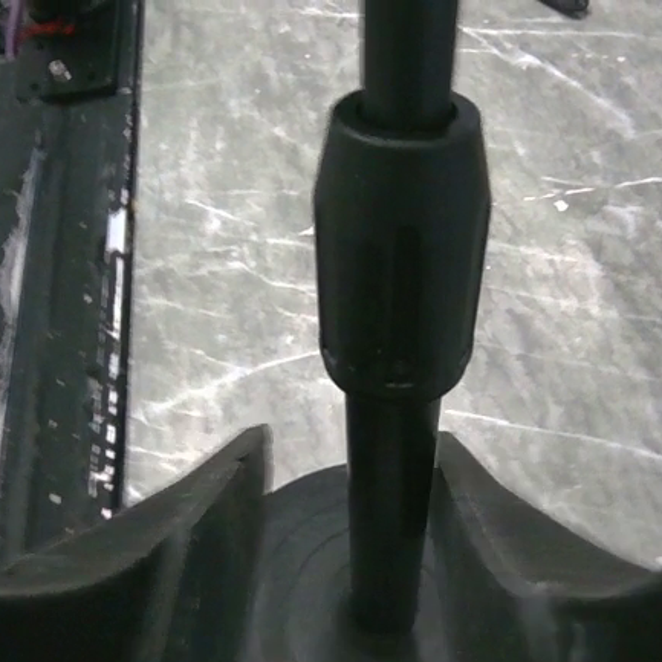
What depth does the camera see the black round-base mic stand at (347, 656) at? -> Approximately 16.3 centimetres.
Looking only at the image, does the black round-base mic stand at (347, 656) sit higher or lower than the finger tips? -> Lower.
